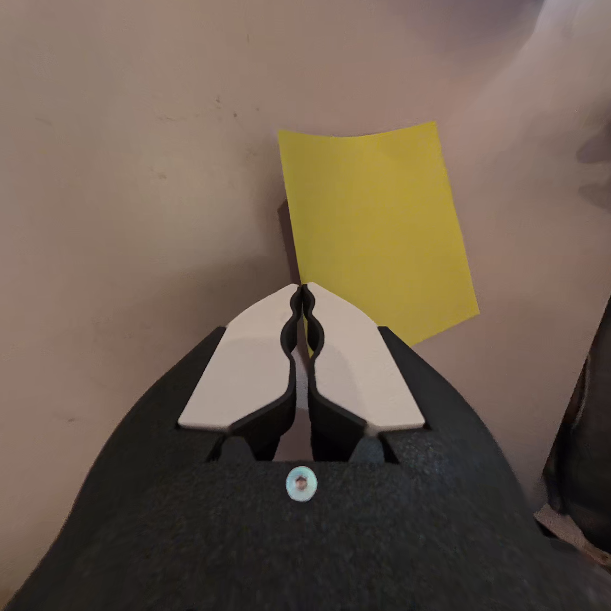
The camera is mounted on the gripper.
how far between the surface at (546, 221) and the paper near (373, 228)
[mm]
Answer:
173 mm
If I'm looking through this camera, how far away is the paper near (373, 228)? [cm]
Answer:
18.4 cm
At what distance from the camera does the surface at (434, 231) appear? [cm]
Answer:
19.8 cm
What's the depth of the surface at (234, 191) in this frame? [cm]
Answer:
15.7 cm
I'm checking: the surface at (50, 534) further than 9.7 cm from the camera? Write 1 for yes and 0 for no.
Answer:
1
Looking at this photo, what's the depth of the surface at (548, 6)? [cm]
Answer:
21.0 cm
